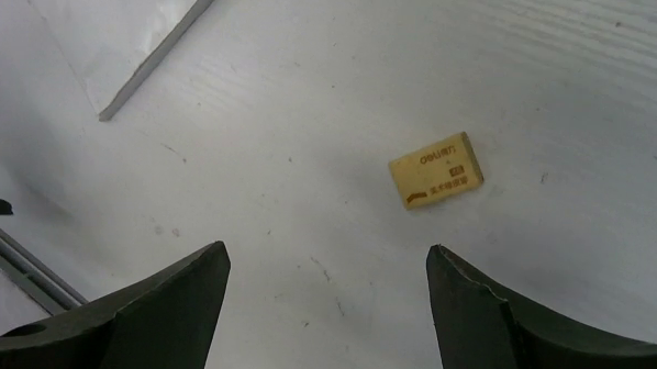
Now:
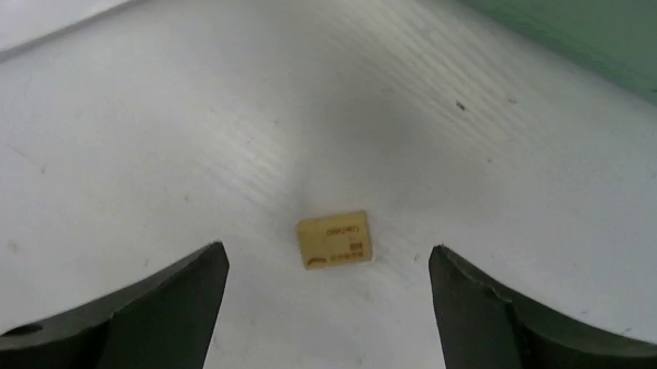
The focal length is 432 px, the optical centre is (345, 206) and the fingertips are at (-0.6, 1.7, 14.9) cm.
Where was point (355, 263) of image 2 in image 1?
[461, 191]
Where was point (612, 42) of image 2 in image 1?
out of view
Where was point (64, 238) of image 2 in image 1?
[205, 217]
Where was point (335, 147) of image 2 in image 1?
[420, 66]
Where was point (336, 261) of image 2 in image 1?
[438, 193]
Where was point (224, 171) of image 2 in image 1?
[317, 124]
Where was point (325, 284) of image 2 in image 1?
[433, 223]
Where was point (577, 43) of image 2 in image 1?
out of view
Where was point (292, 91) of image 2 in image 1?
[365, 19]
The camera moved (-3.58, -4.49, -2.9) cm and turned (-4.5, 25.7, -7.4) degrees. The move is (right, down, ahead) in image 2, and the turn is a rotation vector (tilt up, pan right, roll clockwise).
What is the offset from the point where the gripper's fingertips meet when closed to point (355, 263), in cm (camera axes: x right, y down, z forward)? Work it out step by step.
Same point in image 1: (461, 191)
Lens distortion: small
Without the rotation = (461, 191) rotated by (4.5, -25.7, 7.4) degrees = (267, 159)
Parallax in y = 159 - 263 = -104 px
Pixels from centre = 159 - 206 = -47 px
Depth = (focal length * move down - pixels from centre * move ahead) / parallax = (432 * (-4.49) - (-47) * (-2.9)) / (-104) = (-1939.68 - 136.3) / (-104) = -2075.98 / (-104) = 20.0 cm
Right of the camera = (x - centre x) * depth / focal length = (355 - 345) * 20.0 / 432 = 0.5 cm
Down from the camera = (y - centre y) * depth / focal length = (263 - 206) * 20.0 / 432 = 2.6 cm
Offset = (right, down, depth) - fingertips = (0.5, 2.6, 20.0) - (-0.6, 1.7, 14.9) = (1.1, 0.9, 5.1) cm
Would the fingertips close on that exact spot? no
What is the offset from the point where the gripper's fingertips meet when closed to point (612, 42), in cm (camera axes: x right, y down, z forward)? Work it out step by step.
Same point in image 1: out of view, so can't triangulate
Depth ~ 13.3 cm
Right of the camera ~ 8.4 cm
Down from the camera ~ -5.1 cm
Offset = (right, down, depth) - fingertips = (8.4, -5.1, 13.3) - (-0.6, 1.7, 14.9) = (9.0, -6.8, -1.6) cm
Would the fingertips close on that exact spot? no
